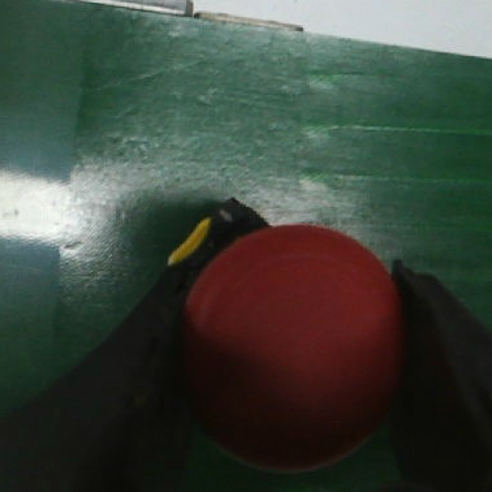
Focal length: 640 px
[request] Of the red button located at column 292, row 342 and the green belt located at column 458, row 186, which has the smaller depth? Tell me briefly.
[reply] The red button, I think.
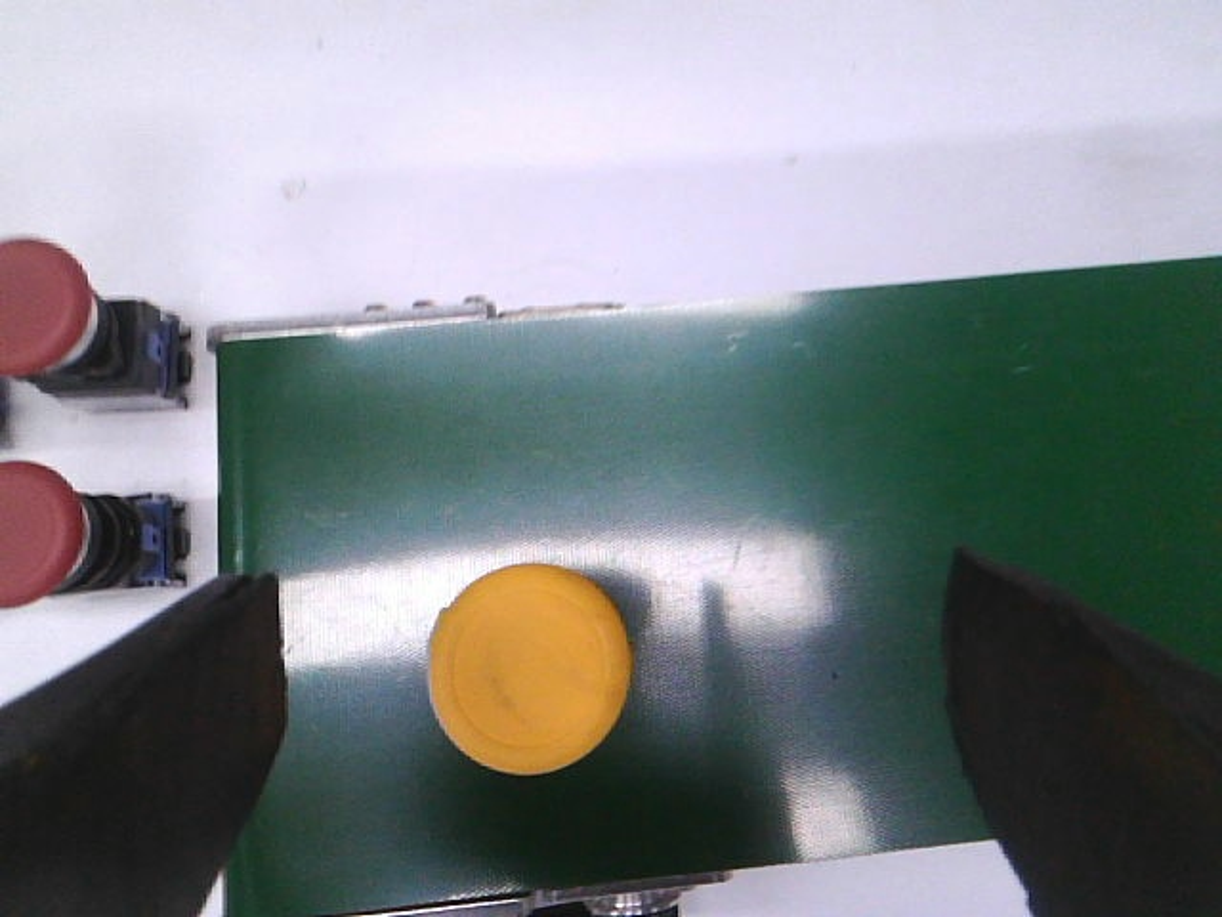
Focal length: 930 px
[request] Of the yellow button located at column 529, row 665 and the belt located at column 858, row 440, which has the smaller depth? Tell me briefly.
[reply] The yellow button, I think.
